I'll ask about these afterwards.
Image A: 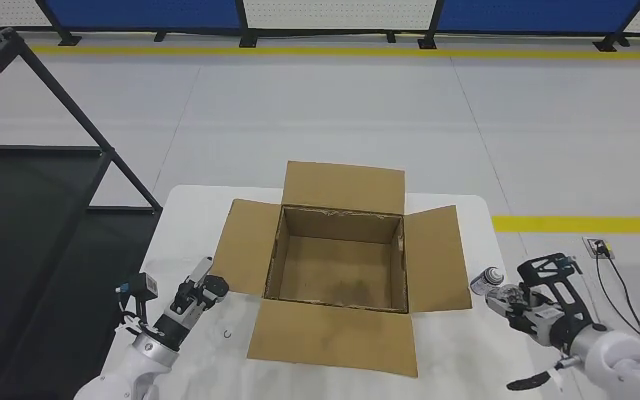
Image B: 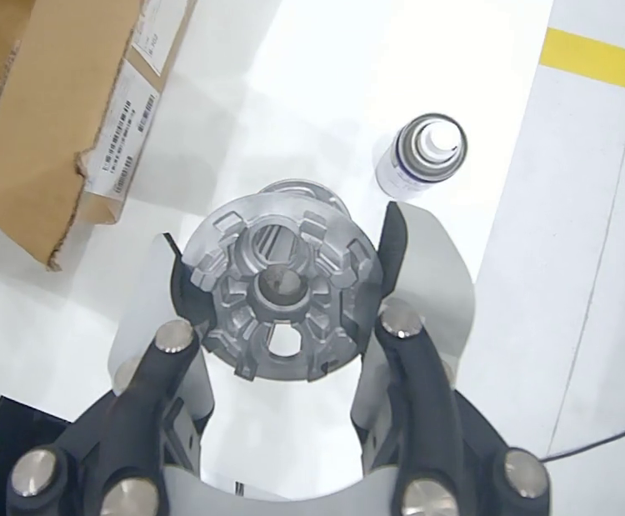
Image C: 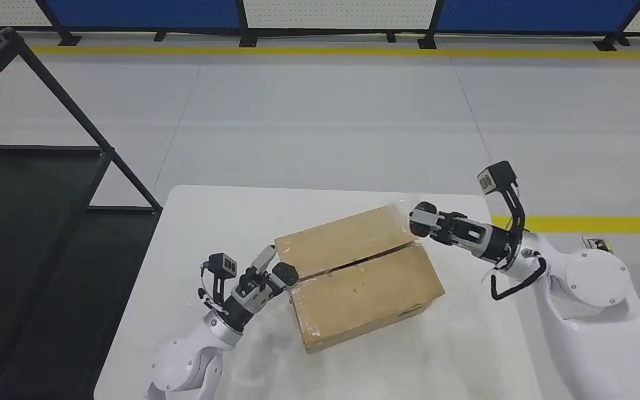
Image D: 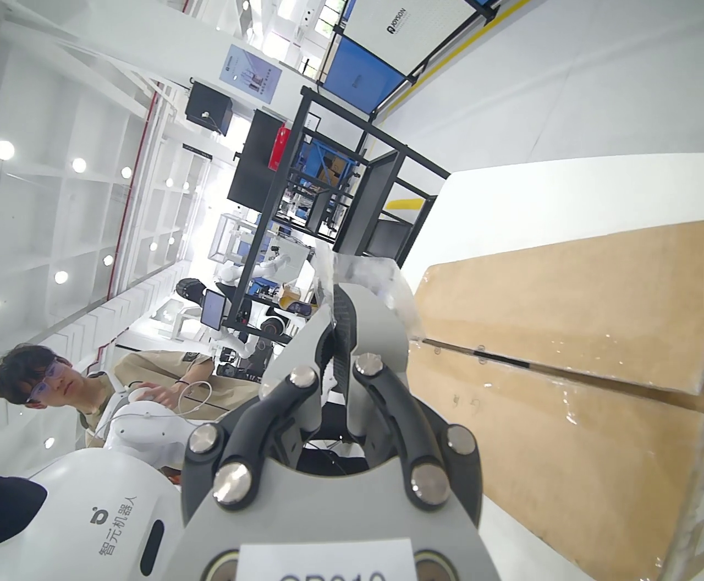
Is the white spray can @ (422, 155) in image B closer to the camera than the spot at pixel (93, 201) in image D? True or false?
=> true
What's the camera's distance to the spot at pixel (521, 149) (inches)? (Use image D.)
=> 49.8 inches
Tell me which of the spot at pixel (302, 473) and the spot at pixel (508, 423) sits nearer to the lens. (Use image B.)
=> the spot at pixel (302, 473)
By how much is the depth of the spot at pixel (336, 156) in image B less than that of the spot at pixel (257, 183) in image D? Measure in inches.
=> 109.5 inches
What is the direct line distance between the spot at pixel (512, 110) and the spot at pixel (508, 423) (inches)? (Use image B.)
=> 31.5 inches
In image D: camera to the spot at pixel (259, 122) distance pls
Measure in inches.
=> 113.8 inches
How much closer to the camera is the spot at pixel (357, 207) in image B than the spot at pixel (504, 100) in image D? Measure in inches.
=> 44.8 inches
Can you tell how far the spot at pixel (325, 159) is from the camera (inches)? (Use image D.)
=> 144.8 inches
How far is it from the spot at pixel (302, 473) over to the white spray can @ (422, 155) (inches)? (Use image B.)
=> 11.4 inches
